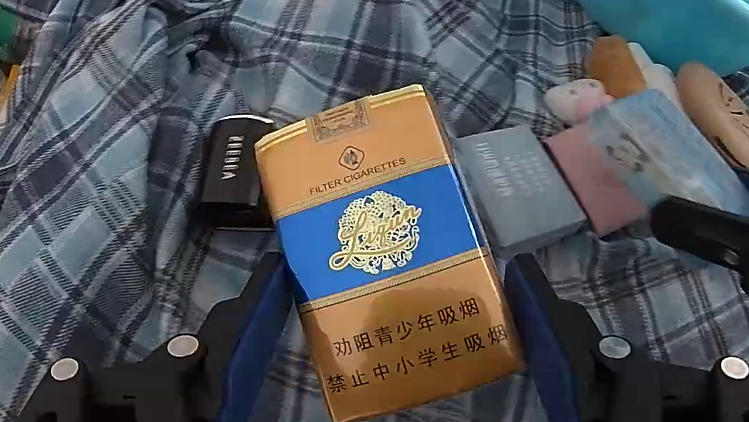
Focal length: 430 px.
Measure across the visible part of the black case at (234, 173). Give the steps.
Physical size ≈ 4.8 cm
Edge pixels: (234, 230), (236, 115)
Apparent size = √((236 - 234)² + (230 - 115)²) = 115 px
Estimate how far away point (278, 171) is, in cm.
12.0
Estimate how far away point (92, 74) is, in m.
0.17
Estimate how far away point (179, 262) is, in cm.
15.8
